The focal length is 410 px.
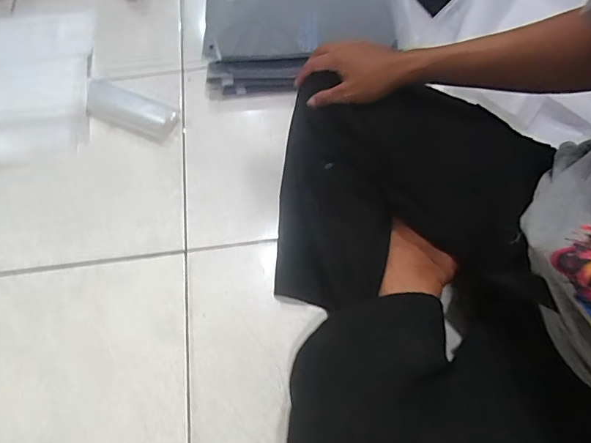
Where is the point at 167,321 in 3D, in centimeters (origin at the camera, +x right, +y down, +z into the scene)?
(-19.0, 14.6, 59.6)

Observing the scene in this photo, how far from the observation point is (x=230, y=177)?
726mm

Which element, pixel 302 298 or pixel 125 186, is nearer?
pixel 302 298

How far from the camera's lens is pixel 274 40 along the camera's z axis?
2.481 feet

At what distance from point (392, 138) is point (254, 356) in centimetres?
36.0

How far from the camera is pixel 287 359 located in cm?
57.8

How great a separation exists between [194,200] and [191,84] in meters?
0.269

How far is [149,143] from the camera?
72.4 cm

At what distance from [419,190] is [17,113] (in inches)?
28.22

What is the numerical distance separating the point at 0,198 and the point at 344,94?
1.991ft

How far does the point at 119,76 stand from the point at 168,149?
22.3 centimetres

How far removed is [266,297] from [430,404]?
0.255 meters

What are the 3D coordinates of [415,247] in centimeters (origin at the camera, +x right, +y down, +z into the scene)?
(16.1, 3.5, 56.6)

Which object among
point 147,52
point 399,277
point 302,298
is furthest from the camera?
point 147,52

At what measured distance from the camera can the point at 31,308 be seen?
59.6 cm

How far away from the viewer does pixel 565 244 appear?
33.9 cm

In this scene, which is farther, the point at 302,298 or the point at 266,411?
the point at 302,298

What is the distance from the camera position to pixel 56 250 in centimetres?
64.1

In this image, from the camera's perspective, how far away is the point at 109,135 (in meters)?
0.727

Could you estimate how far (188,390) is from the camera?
0.554 meters

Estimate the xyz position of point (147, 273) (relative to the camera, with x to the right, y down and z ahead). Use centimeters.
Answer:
(-23.4, 8.1, 62.9)

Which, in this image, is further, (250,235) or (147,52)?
(147,52)

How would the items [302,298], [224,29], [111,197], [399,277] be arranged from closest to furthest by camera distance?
1. [399,277]
2. [302,298]
3. [111,197]
4. [224,29]
